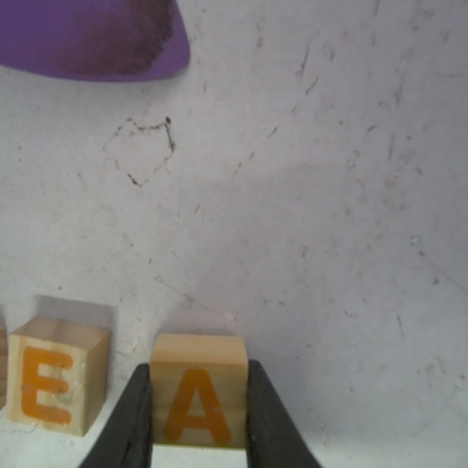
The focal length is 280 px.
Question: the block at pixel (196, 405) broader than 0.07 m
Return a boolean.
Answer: false

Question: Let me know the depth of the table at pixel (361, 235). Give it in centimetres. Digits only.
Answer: 9.2

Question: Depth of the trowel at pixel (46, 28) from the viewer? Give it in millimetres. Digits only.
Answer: 80

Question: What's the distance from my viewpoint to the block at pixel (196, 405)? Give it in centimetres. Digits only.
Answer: 8.3

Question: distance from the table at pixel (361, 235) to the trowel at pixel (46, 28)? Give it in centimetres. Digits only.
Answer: 11.4

